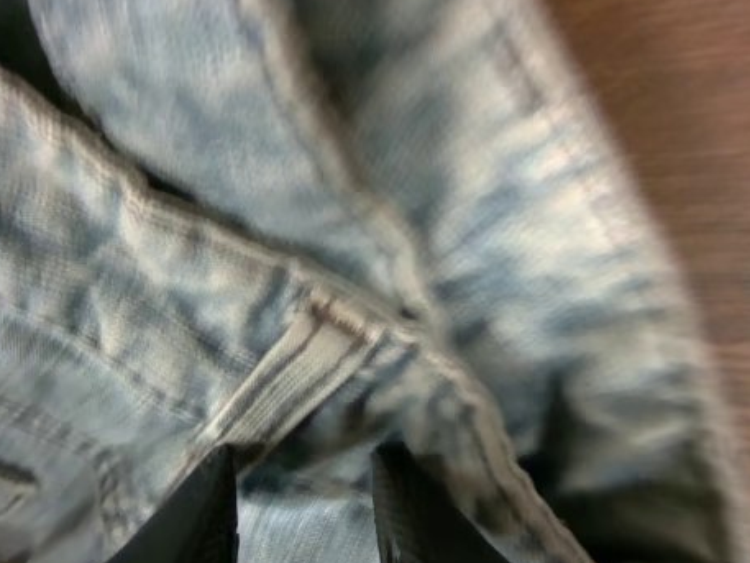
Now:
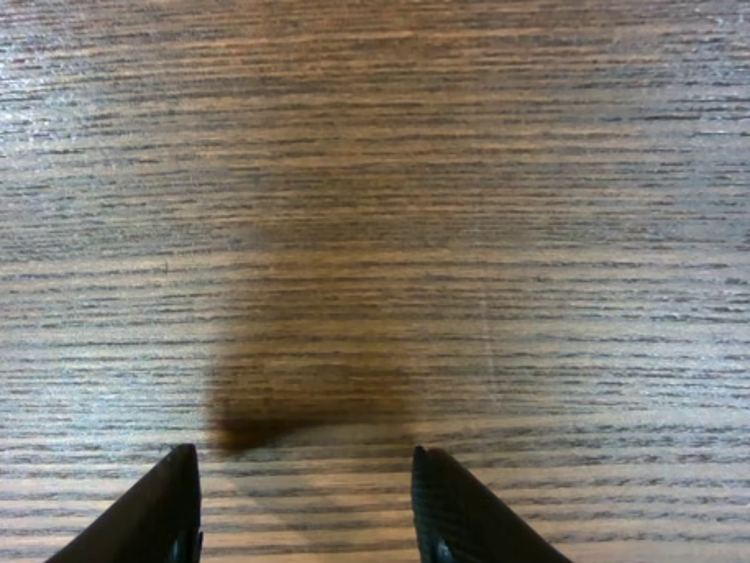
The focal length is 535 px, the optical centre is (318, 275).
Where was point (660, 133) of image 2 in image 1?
out of view
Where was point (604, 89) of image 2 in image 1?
out of view
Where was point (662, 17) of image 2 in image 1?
out of view
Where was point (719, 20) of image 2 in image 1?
out of view
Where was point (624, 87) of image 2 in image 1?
out of view
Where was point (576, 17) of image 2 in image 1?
out of view
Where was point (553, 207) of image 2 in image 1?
out of view
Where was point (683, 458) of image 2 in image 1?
out of view
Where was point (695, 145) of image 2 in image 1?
out of view
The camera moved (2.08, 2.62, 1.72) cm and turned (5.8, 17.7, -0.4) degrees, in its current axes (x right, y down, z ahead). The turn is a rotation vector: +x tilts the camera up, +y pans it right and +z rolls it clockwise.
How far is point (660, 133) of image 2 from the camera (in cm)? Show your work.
In image 1: out of view, so can't triangulate
Estimated depth ~ 8.0 cm
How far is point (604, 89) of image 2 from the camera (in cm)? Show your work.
In image 1: out of view, so can't triangulate
Estimated depth ~ 7.8 cm
